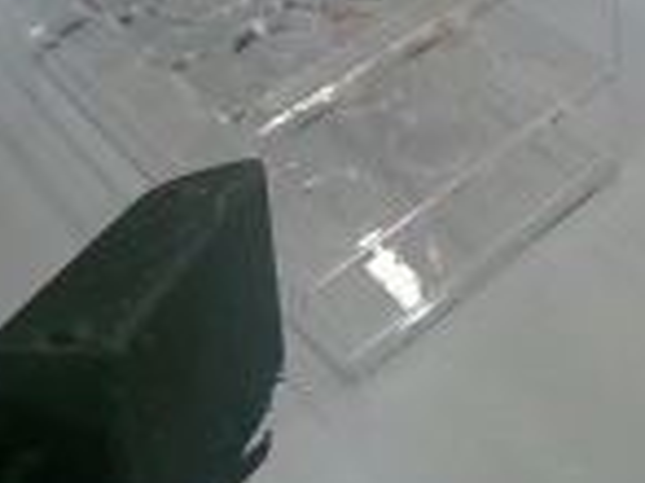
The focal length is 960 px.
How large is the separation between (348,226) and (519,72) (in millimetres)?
51

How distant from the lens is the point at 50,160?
264 mm

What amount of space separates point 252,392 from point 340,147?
10.7 cm

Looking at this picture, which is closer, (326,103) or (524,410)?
(326,103)

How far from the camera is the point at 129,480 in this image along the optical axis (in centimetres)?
7.6

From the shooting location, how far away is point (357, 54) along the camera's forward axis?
0.153m

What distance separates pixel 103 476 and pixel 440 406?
0.125m

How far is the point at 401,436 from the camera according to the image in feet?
0.627

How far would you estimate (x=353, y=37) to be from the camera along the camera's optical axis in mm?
157

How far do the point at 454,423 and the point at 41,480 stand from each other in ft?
0.407

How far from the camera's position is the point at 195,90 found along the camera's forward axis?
0.160 meters

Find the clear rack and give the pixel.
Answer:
(313, 116)

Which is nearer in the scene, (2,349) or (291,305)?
(2,349)

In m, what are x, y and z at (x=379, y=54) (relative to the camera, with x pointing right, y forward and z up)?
(0.009, 0.154, 0.030)

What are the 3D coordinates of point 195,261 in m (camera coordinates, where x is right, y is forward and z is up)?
(-0.010, 0.086, -0.002)

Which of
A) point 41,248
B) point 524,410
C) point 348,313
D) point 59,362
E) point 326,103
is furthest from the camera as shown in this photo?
point 41,248

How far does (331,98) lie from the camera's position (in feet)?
0.499

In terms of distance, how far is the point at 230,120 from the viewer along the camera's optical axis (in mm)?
153
